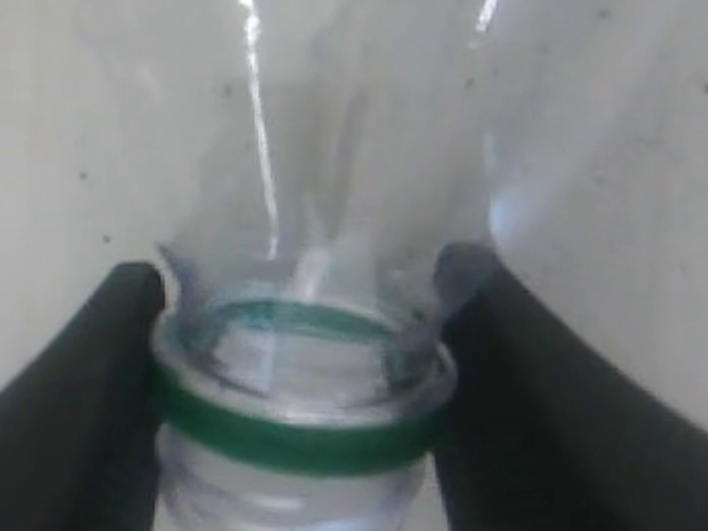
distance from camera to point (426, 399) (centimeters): 10.3
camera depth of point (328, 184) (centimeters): 13.1
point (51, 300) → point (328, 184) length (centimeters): 4.7
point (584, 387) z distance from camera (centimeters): 8.7
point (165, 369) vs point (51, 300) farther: point (51, 300)
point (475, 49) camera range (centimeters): 12.6
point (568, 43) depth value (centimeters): 12.5
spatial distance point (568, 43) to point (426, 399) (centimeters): 5.1
